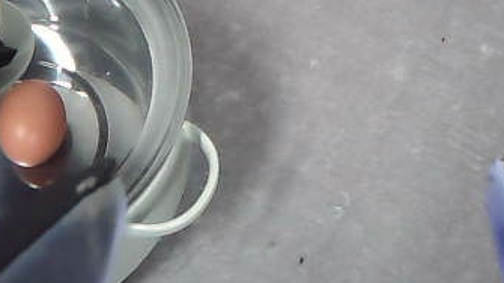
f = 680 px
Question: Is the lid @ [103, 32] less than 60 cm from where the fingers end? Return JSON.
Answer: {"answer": true}

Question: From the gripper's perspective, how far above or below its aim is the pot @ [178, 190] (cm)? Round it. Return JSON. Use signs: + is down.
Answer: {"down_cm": 17}

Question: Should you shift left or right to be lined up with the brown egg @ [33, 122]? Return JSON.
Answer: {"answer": "left"}

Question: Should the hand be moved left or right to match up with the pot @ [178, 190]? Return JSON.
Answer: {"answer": "left"}

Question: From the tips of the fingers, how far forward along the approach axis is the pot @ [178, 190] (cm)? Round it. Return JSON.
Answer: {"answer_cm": 25}

